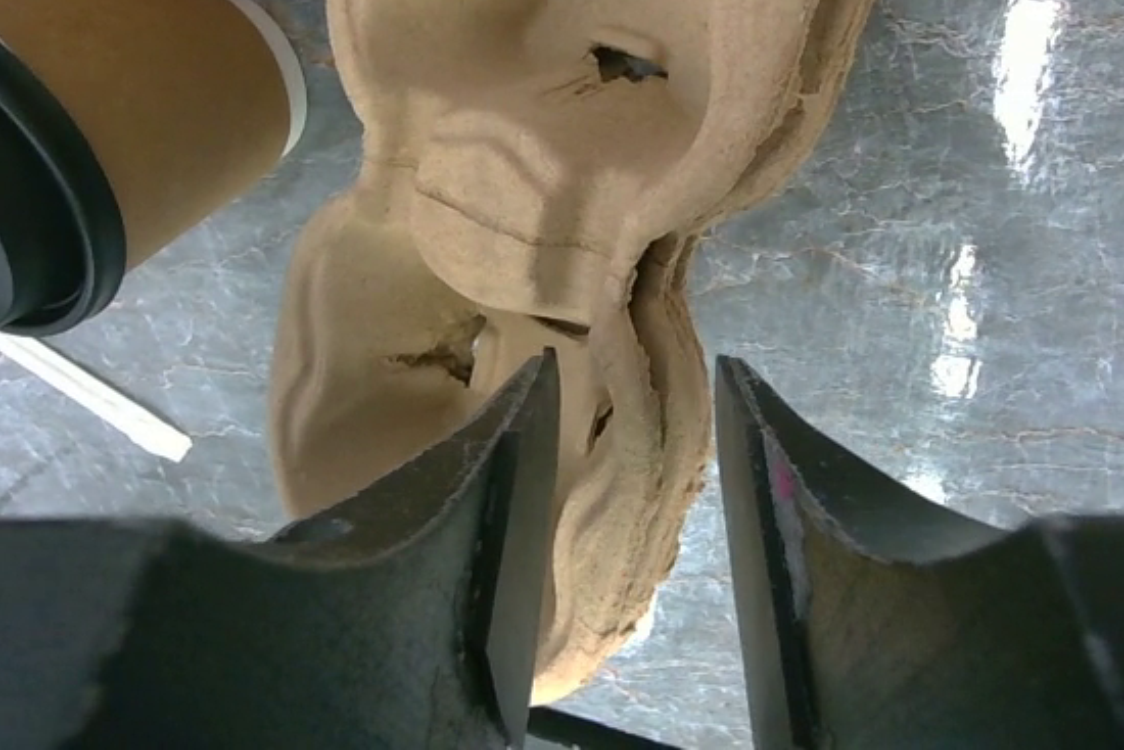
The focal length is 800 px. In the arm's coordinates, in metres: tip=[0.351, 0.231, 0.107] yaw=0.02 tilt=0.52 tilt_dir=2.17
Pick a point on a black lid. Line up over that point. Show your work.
Black lid: at (62, 244)
Going straight down, the gripper lands at: (635, 372)
Error right in the image: about -0.134 m
Error up in the image: about 0.011 m
Image right, in the arm's axes = (cos(yaw), sin(yaw)) = (cos(0.02), sin(0.02)) = (1.000, 0.020)
Image up, in the arm's axes = (-sin(yaw), cos(yaw)) = (-0.020, 1.000)
Move = error right * image right + error up * image up = -0.134 * (1.000, 0.020) + 0.011 * (-0.020, 1.000) = (-0.134, 0.008) m
New position = tip + move = (0.351, 0.231) + (-0.134, 0.008) = (0.217, 0.239) m
Length of the move = sqrt((-0.134)^2 + 0.008^2) = 0.134 m
Lined up already (within 0.02 m)? 0.134 >= 0.02, so no
